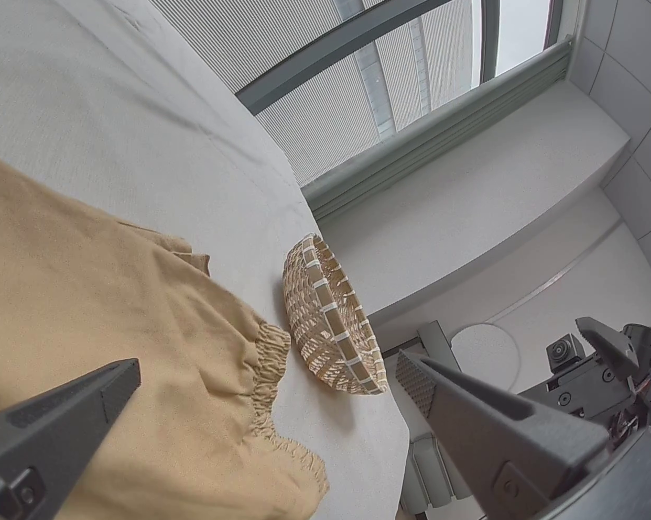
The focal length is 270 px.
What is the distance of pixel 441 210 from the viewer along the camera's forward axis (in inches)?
73.34

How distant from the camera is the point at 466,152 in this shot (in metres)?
1.88

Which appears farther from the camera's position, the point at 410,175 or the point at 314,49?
the point at 410,175

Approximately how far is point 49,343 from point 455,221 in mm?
2049

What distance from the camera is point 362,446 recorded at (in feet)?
1.38

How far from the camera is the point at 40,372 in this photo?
0.184 ft

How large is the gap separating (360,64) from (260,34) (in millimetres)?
512

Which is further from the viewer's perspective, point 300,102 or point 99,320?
point 300,102

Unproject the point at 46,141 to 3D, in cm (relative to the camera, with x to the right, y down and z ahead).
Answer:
(-19.4, -8.1, 11.5)

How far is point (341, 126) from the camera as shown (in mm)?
1446

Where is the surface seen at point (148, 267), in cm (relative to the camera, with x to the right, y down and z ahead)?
(-10.0, 0.6, 13.4)

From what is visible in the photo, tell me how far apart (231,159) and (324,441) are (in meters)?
0.50

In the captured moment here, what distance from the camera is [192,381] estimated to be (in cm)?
11.8

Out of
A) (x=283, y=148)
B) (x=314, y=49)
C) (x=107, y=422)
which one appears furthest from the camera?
(x=283, y=148)

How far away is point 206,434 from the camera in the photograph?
0.360 ft

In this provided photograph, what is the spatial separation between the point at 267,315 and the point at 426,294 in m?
1.90

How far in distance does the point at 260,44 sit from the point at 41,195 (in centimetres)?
125.4

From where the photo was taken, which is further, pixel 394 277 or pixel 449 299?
pixel 449 299

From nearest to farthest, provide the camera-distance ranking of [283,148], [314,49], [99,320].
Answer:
[99,320]
[314,49]
[283,148]

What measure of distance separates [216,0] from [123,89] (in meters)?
0.92

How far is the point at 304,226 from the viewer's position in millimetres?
857

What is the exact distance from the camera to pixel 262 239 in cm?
45.0

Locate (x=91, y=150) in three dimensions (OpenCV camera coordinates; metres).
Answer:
(-0.189, -0.088, 0.158)
